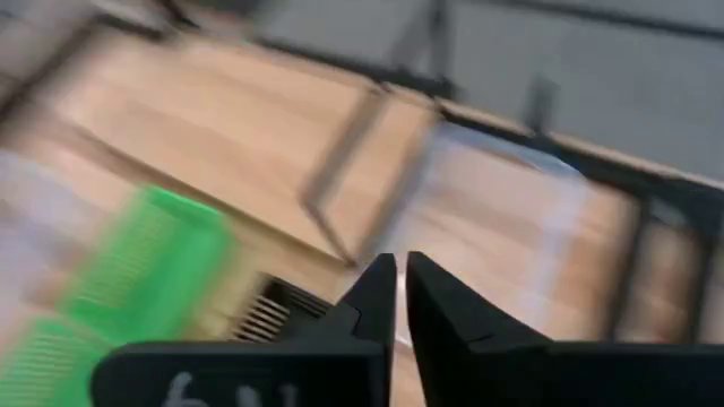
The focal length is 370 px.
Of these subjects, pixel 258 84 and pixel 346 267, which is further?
pixel 258 84

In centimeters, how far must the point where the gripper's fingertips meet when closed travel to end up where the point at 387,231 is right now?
28.3

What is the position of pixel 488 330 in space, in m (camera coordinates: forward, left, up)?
(0.061, -0.020, -0.021)

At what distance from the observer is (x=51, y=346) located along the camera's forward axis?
0.370 m

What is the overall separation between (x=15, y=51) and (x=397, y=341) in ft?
2.648

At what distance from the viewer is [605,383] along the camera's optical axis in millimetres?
34

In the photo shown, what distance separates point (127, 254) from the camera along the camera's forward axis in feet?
1.327

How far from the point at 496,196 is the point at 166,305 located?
375 millimetres

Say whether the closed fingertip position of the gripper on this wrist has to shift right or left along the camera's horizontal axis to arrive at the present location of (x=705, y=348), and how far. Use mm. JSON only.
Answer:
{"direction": "right", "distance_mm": 21}

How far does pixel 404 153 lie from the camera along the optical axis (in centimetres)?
38.5

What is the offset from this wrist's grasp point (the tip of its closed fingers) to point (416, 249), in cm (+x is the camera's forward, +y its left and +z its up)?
(27.0, -4.1, -2.7)

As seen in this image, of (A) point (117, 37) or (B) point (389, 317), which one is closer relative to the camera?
(B) point (389, 317)

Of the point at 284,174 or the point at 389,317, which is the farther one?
the point at 284,174

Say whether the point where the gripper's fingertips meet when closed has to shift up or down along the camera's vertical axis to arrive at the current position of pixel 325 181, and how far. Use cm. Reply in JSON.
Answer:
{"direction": "up", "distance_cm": 4.3}

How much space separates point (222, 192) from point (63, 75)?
17.70 inches

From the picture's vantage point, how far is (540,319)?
335 mm

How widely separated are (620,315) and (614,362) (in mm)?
359

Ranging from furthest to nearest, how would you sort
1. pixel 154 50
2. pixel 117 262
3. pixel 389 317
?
pixel 154 50 → pixel 117 262 → pixel 389 317

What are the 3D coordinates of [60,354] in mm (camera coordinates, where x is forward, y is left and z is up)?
(376, 319, -156)

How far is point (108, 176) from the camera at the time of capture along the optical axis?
0.492m

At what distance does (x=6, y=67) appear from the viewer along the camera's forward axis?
2.019 feet

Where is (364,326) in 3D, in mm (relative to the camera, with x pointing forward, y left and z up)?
(63, 0, -21)

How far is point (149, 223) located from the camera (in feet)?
1.368

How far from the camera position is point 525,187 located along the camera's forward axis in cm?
38.7

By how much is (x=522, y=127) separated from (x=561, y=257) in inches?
5.77

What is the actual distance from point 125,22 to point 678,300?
0.846 m

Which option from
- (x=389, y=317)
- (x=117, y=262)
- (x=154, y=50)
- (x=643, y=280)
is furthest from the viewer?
(x=154, y=50)
